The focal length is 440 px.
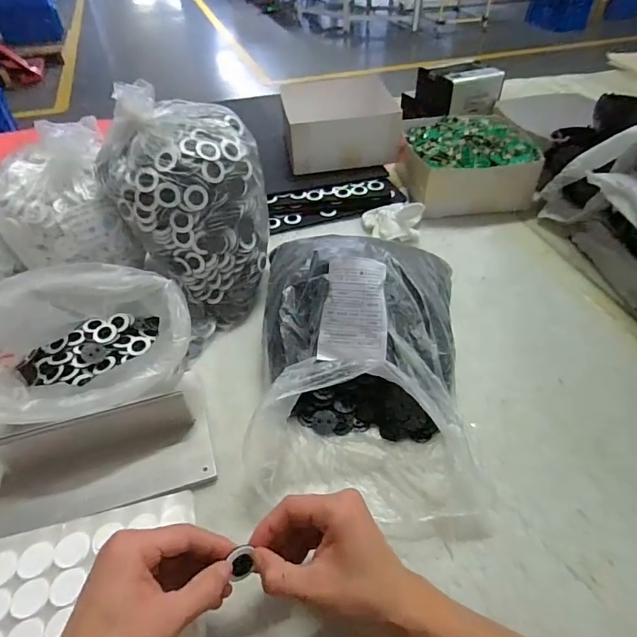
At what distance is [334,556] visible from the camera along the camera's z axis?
0.301m

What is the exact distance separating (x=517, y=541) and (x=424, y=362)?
0.180 meters

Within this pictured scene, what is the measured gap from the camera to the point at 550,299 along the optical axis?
605mm

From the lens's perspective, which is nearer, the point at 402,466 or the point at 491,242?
the point at 402,466

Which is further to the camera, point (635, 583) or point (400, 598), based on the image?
point (635, 583)

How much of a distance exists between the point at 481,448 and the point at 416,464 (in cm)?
7.8

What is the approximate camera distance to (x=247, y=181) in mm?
522

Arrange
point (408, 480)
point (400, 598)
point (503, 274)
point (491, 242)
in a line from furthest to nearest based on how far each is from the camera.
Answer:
point (491, 242) → point (503, 274) → point (408, 480) → point (400, 598)

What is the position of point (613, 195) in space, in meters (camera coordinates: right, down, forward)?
(0.398, -0.166, 0.587)

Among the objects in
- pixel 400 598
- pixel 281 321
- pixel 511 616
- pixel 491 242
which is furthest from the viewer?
pixel 491 242

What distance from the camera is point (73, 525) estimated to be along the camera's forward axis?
15.39 inches

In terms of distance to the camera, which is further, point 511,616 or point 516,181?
point 516,181

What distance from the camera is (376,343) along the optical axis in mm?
454

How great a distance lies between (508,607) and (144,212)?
1.695ft

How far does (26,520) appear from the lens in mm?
399

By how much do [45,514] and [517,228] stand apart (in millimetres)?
760

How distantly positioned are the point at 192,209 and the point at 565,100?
112.0 centimetres

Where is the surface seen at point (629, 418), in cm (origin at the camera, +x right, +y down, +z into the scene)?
(34.9, 11.3, 49.0)

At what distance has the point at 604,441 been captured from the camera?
471 mm

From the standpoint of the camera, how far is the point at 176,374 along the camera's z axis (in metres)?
0.502

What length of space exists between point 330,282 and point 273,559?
0.262 meters

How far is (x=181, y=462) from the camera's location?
0.435 meters

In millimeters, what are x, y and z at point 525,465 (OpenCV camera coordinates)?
(214, 152, 450)
